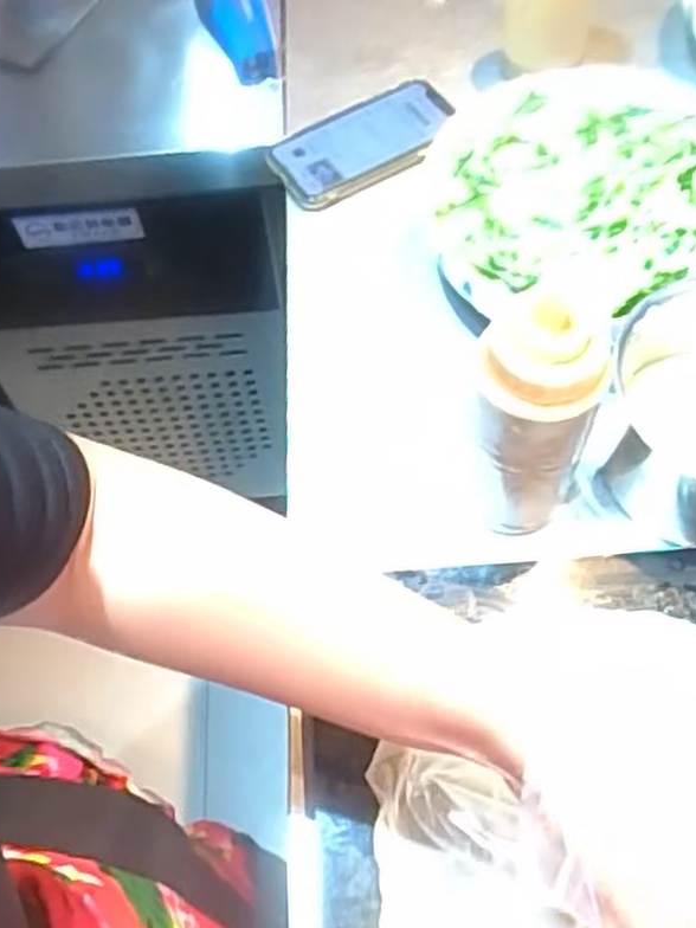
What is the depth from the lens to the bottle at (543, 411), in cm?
49.1
